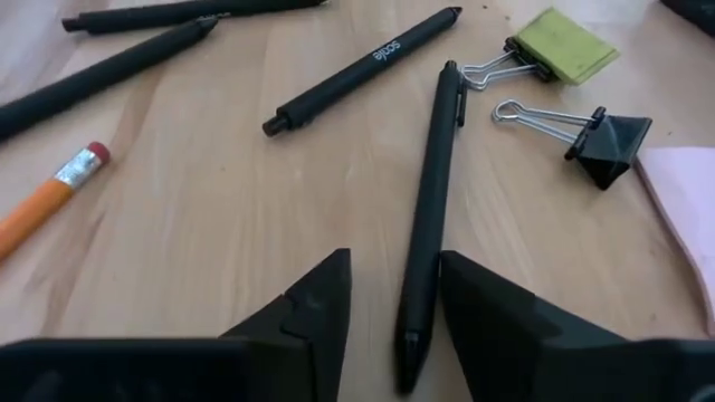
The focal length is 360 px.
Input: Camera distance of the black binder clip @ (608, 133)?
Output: About 12.5 cm.
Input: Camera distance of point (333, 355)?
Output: About 7.7 cm.
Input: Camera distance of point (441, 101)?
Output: About 13.8 cm.
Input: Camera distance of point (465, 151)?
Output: About 13.4 cm.
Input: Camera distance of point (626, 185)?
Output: About 12.7 cm.
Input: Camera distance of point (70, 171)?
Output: About 11.8 cm.
